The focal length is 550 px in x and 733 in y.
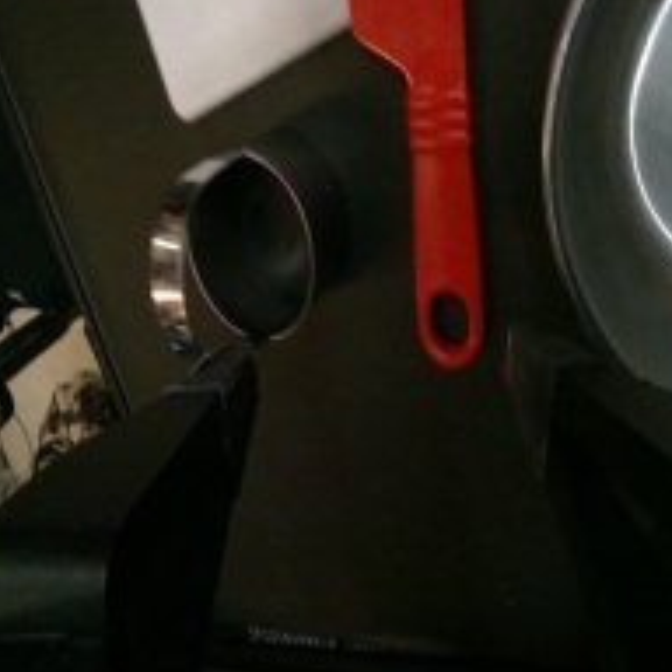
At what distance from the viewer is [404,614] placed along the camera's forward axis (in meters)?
0.261

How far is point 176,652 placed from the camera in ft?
0.342

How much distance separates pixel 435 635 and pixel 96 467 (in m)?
0.206

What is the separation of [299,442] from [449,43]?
14.7 cm

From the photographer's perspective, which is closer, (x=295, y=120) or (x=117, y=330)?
(x=295, y=120)

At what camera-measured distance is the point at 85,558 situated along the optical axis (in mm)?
74

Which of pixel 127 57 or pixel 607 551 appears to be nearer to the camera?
pixel 607 551

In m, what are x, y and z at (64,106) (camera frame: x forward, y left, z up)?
(0.258, 0.128, 0.081)

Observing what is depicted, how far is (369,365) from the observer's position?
22.7 centimetres

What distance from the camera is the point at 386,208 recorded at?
20.2cm

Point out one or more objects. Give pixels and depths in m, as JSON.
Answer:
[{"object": "red knife", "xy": [414, 61], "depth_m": 0.177}]

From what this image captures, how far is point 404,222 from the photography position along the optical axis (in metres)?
0.201

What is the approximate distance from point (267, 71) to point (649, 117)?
13.1 centimetres

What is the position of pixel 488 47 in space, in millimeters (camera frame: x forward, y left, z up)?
(170, -49, 69)

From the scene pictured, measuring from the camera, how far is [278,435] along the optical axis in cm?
26.1

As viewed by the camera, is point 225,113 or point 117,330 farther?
point 117,330

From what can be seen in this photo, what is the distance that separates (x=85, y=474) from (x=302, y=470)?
0.178 metres

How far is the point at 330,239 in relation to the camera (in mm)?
197
